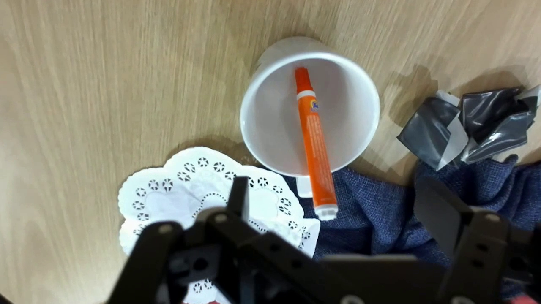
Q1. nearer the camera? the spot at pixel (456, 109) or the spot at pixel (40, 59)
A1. The spot at pixel (40, 59)

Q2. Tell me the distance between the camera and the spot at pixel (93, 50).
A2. Approx. 25.0 centimeters

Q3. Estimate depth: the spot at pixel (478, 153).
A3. Approx. 31.7 centimeters

